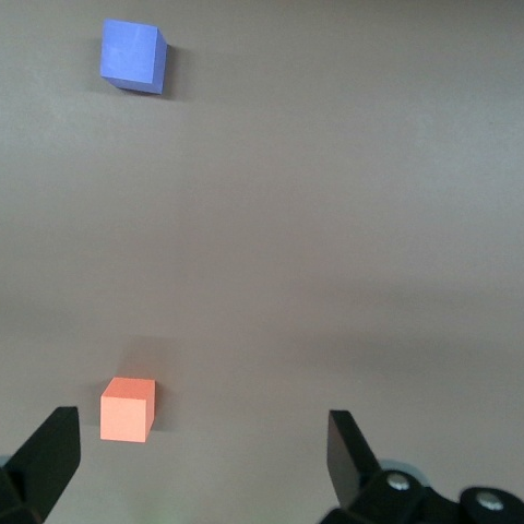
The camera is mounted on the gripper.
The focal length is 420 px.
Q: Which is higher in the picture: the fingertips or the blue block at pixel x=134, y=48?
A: The blue block at pixel x=134, y=48.
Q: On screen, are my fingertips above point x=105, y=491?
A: Yes.
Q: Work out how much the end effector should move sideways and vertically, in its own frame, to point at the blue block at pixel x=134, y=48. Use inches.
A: 3.8 inches left and 10.2 inches up.
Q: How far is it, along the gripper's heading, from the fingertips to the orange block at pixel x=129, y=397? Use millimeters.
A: 377 millimeters.
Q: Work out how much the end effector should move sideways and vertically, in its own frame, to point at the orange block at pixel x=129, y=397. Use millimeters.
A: 125 millimeters left and 162 millimeters down.
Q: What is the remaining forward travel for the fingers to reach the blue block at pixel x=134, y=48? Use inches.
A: 13.0 inches.
